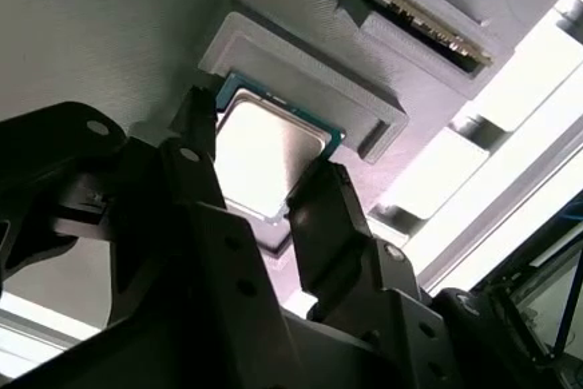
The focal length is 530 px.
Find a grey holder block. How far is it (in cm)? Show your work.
Location: (253, 47)
Endpoints: (215, 34), (396, 134)
Apparent size = √((396 − 215)² + (134 − 34)²) = 207 px
Real size ≈ 5.8 cm
Distance = focal length × real size / apparent size = 530 × 5.8 / 207 = 14.9 cm
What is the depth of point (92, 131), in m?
0.108
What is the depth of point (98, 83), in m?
0.153
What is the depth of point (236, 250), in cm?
9.0
